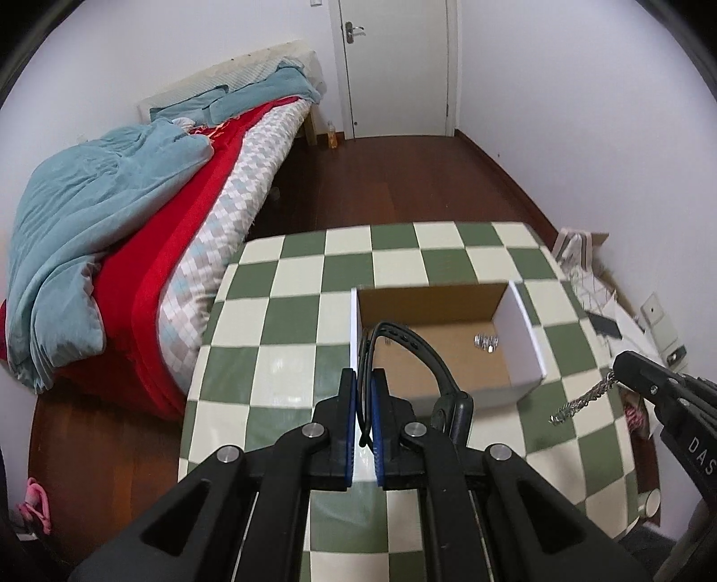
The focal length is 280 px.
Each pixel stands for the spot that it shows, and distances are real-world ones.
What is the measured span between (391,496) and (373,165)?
5.642ft

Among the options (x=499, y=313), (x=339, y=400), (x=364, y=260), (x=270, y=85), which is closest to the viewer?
(x=339, y=400)

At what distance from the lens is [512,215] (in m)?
1.191

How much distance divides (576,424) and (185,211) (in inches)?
30.24

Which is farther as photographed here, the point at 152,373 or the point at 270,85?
the point at 270,85

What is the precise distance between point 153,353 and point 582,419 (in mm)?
598

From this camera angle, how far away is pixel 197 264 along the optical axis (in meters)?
0.421

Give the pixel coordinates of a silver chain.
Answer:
(582, 397)

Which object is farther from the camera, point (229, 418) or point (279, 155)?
point (279, 155)

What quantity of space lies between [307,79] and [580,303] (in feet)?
6.416

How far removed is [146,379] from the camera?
36.7cm

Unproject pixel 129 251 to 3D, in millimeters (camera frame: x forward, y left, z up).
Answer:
(405, 471, 106)

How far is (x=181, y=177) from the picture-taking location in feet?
1.817

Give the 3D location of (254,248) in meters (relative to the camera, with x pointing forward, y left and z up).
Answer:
(0.450, 0.186, 0.098)

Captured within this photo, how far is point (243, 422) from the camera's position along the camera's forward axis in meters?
0.265

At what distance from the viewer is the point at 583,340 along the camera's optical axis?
0.287 metres

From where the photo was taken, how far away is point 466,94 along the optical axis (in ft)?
4.871

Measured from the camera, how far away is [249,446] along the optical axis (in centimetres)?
24.7
